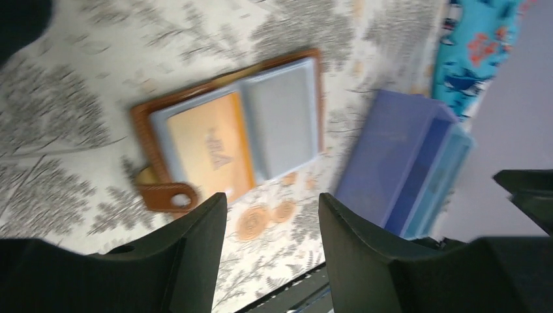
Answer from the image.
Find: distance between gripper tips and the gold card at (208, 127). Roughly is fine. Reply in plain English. It's 7 centimeters.
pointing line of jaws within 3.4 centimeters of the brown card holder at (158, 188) No
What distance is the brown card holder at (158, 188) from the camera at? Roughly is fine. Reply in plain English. Close to 17 centimeters.
